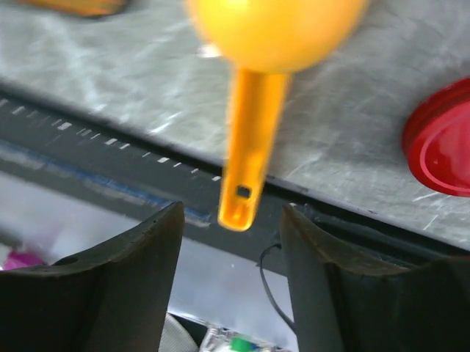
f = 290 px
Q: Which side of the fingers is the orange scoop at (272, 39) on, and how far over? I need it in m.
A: right by 0.014
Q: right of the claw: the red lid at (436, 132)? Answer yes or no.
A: yes
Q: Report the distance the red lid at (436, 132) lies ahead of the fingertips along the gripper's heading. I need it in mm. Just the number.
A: 11
